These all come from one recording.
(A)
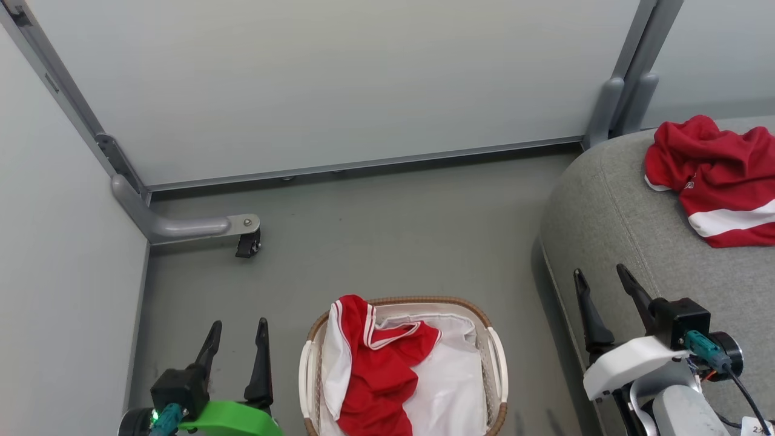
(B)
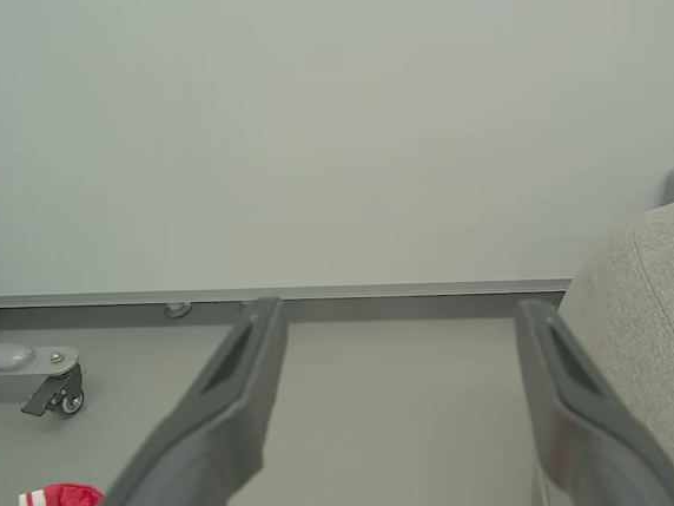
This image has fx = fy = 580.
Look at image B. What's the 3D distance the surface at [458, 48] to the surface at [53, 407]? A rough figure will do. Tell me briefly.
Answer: Estimated: 63 cm.
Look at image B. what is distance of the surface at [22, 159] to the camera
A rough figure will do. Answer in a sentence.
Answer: That's 72 cm.
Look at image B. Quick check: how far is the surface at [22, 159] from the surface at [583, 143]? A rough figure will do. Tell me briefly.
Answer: 66 cm or so.
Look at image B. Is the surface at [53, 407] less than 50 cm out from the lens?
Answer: No.
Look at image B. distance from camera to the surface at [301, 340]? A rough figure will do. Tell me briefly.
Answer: 81 cm or so.
